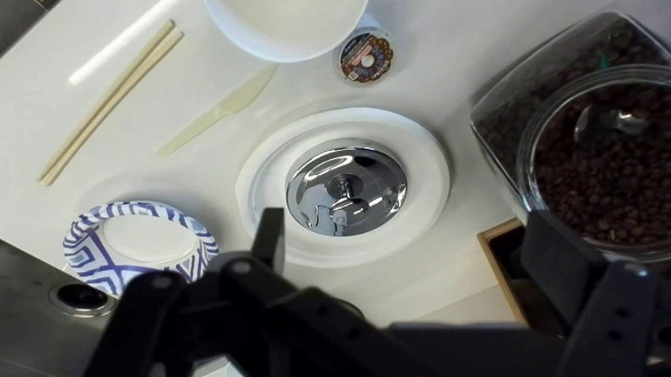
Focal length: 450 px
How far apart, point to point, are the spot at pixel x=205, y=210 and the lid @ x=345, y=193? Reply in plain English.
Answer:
Somewhere around 153 mm.
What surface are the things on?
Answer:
They are on a glossy white countertop.
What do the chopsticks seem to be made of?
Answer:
Wood
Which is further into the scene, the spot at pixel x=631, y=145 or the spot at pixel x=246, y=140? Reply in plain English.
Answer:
The spot at pixel x=246, y=140 is the more distant one.
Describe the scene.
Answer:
A shiny metal lid with a knob sits on a white plate in the middle of a white counter. Around it are a pair of chopsticks, a pale knife, a white bowl, a coffee pod and a blue-patterned paper plate or bowl. Clear containers of dark coffee beans stand on the right, and dark gripper parts show along the bottom.
